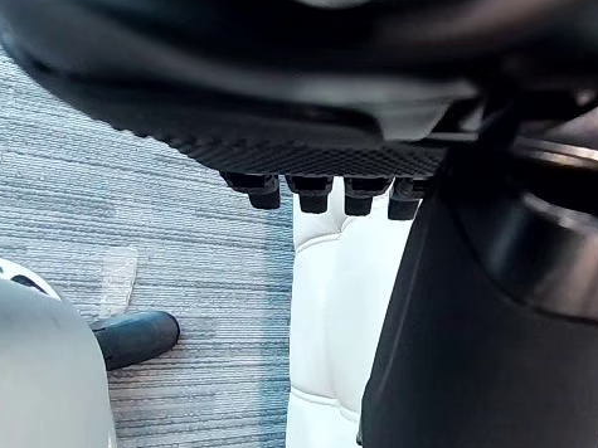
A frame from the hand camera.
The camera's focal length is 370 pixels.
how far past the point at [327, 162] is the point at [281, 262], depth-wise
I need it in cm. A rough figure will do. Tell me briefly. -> About 60 centimetres further away.
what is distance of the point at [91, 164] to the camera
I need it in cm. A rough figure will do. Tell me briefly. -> 63 centimetres or so.
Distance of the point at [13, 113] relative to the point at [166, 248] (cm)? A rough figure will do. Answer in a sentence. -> It's about 28 centimetres.
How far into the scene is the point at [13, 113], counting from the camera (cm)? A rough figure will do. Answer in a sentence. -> That's 62 centimetres.
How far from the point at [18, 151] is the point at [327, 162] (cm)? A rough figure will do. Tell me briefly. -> Best guess: 67 centimetres.
